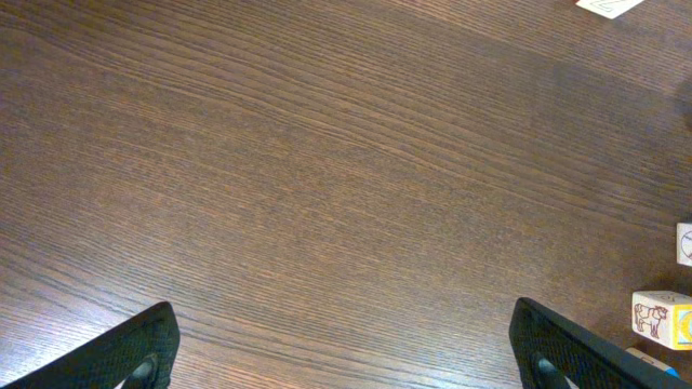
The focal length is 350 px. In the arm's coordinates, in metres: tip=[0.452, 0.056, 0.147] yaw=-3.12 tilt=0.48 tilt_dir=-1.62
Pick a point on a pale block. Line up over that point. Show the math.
Pale block: pixel (662, 308)
Where the gripper would land: (337, 246)
Gap right in the image ≈ 0.220 m
Gap up in the image ≈ -0.038 m
Image right, in the arm's axes = (cos(yaw), sin(yaw)) = (cos(-3.12), sin(-3.12)) = (-1.000, -0.022)
Image up, in the arm's axes = (-sin(yaw), cos(yaw)) = (0.022, -1.000)
Move = gap right × image right + gap up × image up = 0.220 × (-1.000, -0.022) + (-0.038) × (0.022, -1.000) = (-0.221, 0.033) m
New position = tip + move = (0.452, 0.056) + (-0.221, 0.033) = (0.231, 0.089) m
Distance to move = √((-0.221)² + 0.033²) = 0.223 m
Lined up already (within 0.02 m)? 0.223 ≥ 0.02, so no
